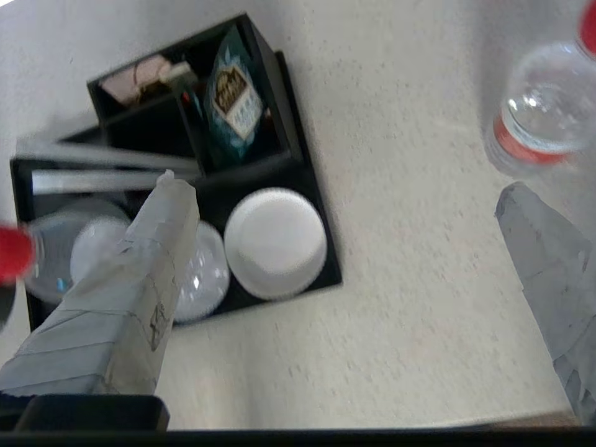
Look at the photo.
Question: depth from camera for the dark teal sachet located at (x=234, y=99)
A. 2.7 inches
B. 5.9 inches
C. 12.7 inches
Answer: C. 12.7 inches

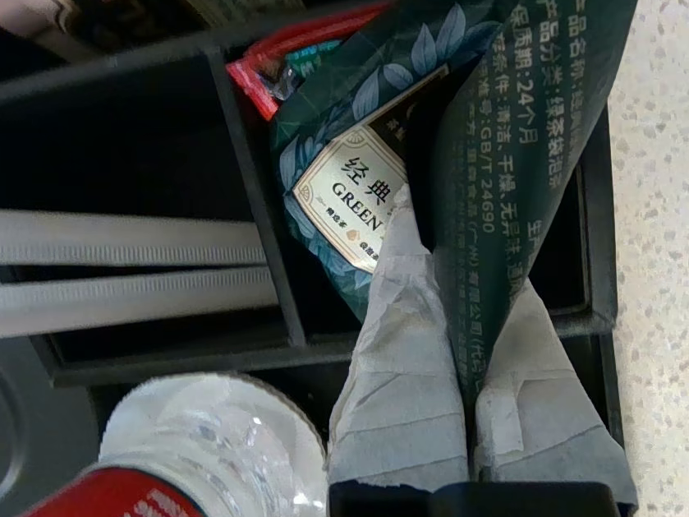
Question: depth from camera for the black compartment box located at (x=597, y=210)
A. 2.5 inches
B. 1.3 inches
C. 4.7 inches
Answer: C. 4.7 inches

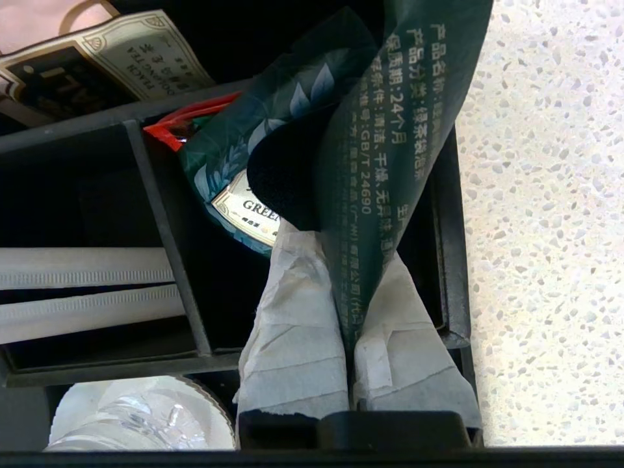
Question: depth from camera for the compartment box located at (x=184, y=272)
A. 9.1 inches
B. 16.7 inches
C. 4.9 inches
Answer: C. 4.9 inches

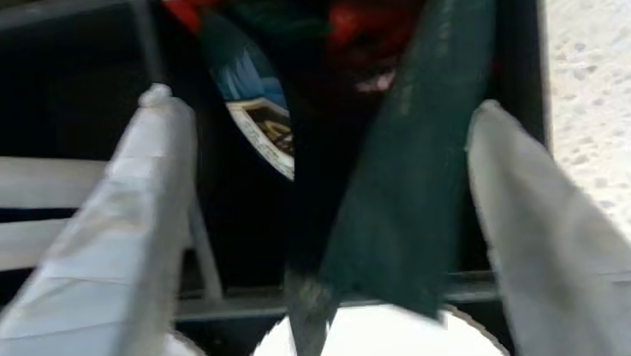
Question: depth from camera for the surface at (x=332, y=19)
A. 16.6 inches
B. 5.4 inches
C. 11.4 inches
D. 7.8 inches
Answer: B. 5.4 inches

